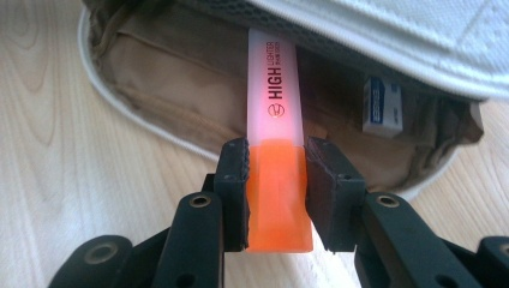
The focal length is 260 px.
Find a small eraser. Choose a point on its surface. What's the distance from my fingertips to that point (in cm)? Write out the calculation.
Where the fingertips would meet: at (274, 158), depth ≈ 11.2 cm
Small eraser: at (383, 107), depth ≈ 14.4 cm
Forward = object depth - fingertip depth = 14.4 - 11.2 = 3.2 cm
Right of the fingertips ≈ 6.3 cm
Down from the fingertips ≈ -2.7 cm
Total distance = sqrt(forward^2 + right^2 + down^2) = sqrt(3.2^2 + 6.3^2 + (-2.7)^2) = 7.6 cm
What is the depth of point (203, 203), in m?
0.07
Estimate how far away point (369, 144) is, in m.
0.15
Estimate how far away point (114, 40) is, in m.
0.17
